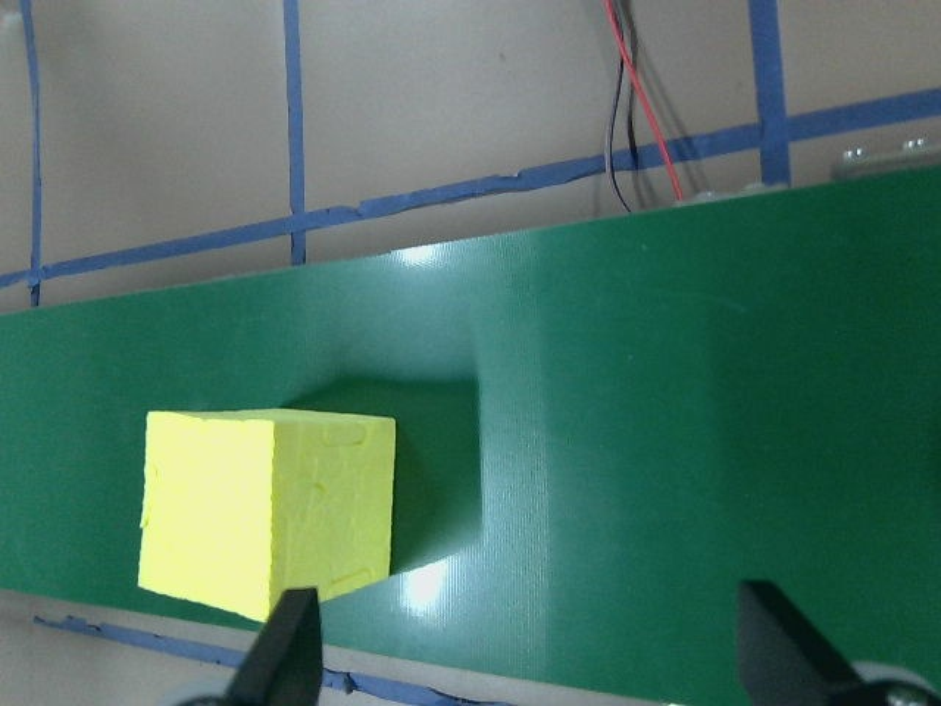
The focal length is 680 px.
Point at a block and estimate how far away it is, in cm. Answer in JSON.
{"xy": [269, 500], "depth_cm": 20.5}
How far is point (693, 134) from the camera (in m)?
0.281
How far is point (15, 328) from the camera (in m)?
0.366
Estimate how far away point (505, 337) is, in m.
0.237
